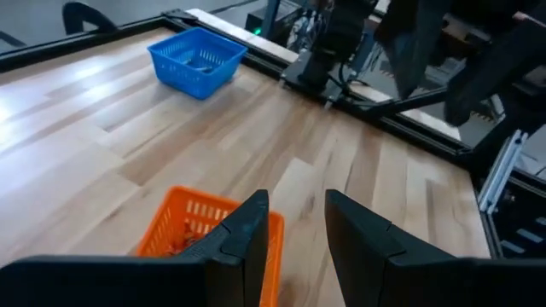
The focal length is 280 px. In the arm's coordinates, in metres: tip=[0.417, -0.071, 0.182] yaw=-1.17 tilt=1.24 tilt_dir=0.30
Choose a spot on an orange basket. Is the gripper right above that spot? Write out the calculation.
Orange basket: pixel (184, 230)
Going straight down, the gripper lands: below the image
Gap right in the image ≈ -0.054 m
Gap up in the image ≈ 0.092 m
Image right, in the arm's axes = (cos(yaw), sin(yaw)) = (cos(-1.17), sin(-1.17)) = (0.390, -0.921)
Image up, in the arm's axes = (-sin(yaw), cos(yaw)) = (0.921, 0.390)
Move = gap right × image right + gap up × image up = -0.054 × (0.390, -0.921) + 0.092 × (0.921, 0.390) = (0.064, 0.086) m
Target = tip + move = (0.417, -0.071) + (0.064, 0.086) = (0.481, 0.015) m
Distance to move = √(0.064² + 0.086²) = 0.107 m
Lined up (within 0.02 m)? 0.107 ≥ 0.02, so no
